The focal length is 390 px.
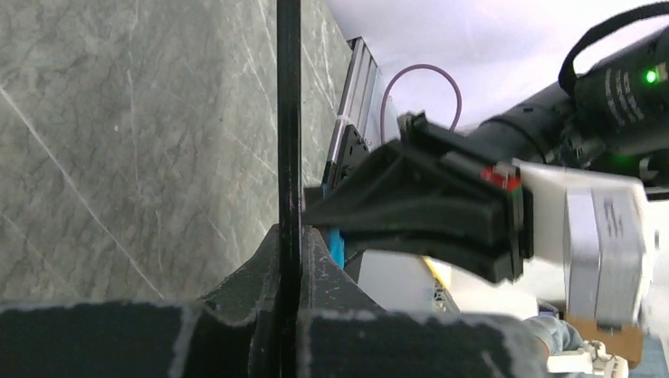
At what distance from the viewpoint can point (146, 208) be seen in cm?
28.2

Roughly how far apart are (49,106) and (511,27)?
0.64m

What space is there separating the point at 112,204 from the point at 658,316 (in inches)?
11.86

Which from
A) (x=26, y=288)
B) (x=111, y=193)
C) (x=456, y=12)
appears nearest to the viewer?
(x=26, y=288)

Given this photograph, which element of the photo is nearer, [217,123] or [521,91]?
[217,123]

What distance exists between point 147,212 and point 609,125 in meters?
0.30

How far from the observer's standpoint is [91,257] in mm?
243

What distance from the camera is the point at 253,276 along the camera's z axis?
3.63 inches

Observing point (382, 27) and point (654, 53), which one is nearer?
point (654, 53)

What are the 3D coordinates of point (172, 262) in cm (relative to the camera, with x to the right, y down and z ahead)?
(-12.6, 5.7, 29.6)

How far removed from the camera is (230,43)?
385mm

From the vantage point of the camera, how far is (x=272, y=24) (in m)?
0.46

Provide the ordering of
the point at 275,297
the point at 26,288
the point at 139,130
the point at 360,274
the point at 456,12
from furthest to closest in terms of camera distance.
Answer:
the point at 456,12 > the point at 360,274 > the point at 139,130 > the point at 26,288 > the point at 275,297

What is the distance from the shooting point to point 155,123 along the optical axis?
29.7cm

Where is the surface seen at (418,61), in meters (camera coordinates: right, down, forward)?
(0.151, -0.231, 0.711)

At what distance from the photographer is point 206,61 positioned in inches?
13.90

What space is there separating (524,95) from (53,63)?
73.5cm

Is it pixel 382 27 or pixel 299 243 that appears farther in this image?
pixel 382 27

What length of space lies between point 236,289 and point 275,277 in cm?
1.1

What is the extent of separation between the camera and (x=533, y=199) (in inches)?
7.93

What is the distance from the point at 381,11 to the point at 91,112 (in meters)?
0.51

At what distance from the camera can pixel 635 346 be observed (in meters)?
2.08

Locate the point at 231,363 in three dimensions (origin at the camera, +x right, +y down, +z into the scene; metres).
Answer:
(-0.013, 0.022, 0.048)
